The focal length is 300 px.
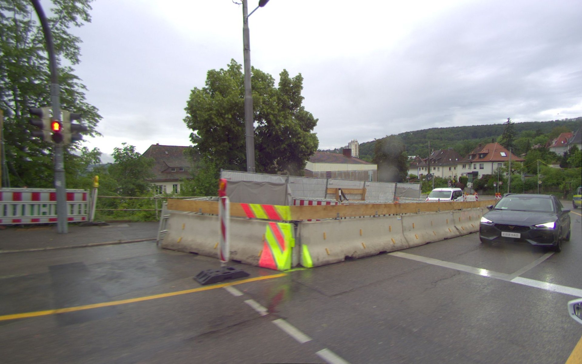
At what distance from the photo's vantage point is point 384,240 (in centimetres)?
747

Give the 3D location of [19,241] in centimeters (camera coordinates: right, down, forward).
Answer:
(-651, 130, 710)

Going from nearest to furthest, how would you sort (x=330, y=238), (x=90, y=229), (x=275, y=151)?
(x=330, y=238) → (x=90, y=229) → (x=275, y=151)

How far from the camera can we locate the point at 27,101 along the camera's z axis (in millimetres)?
10090

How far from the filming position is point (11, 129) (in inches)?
381

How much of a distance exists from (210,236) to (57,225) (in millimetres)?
4758

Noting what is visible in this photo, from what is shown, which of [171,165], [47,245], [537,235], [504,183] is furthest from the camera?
[504,183]

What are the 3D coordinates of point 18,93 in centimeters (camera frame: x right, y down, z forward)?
(-984, -311, 1071)

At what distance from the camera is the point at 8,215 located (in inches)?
388

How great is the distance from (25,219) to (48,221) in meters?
0.51

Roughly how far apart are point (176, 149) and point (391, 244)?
53147 mm

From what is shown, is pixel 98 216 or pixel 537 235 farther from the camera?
pixel 98 216

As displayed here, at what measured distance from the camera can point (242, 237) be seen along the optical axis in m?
6.02

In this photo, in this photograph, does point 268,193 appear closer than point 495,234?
No

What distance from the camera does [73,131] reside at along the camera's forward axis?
322 inches

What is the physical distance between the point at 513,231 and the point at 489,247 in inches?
28.8

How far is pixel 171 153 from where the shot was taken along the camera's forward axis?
52873 millimetres

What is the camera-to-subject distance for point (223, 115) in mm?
13234

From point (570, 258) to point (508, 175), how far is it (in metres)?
79.4

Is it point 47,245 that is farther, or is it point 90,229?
point 90,229

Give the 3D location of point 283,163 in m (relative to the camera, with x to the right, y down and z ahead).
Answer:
(-0.61, -1.21, 18.38)

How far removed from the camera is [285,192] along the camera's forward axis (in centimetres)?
1243

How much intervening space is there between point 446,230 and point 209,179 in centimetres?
926
